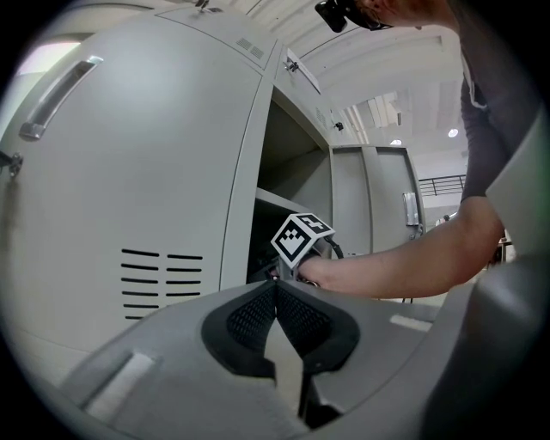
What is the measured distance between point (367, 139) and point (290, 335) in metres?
5.672

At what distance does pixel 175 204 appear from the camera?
0.298 ft

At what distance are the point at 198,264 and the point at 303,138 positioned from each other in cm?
40.6

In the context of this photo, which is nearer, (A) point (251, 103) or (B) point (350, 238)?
(A) point (251, 103)

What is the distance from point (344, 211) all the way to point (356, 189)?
72 millimetres

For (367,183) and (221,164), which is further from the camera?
(367,183)

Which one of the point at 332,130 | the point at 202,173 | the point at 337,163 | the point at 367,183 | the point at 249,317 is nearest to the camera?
the point at 249,317

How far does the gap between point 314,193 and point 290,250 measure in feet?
0.836

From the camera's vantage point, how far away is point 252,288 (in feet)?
0.303

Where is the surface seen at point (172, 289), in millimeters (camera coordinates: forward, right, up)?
(82, -84, -58)

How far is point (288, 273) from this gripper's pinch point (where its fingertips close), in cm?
9.5

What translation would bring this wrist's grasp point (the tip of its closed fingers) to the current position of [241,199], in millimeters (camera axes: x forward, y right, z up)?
(26, -44, 74)

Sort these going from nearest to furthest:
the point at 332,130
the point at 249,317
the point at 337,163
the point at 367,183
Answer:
1. the point at 249,317
2. the point at 367,183
3. the point at 337,163
4. the point at 332,130

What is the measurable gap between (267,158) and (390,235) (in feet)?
1.574

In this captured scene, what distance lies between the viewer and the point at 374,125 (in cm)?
314.5

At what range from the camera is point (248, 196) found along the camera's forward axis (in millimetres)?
144

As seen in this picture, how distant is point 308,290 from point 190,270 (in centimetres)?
9.7

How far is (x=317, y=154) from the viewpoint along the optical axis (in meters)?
0.398

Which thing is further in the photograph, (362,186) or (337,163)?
(337,163)

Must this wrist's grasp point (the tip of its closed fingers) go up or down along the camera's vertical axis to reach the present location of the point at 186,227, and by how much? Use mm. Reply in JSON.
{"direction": "up", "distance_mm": 46}

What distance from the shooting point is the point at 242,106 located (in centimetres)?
14.1

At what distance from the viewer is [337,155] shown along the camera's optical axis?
35.4 centimetres

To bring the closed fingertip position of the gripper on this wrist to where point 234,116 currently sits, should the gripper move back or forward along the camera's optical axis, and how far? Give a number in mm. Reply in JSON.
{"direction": "forward", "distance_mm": 22}

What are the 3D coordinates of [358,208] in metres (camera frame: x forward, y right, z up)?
(0.306, 0.221, 0.027)

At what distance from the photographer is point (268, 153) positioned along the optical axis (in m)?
0.447

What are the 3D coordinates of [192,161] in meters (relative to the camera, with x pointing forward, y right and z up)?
(0.101, -0.075, 0.052)

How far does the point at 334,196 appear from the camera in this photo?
33.6 centimetres
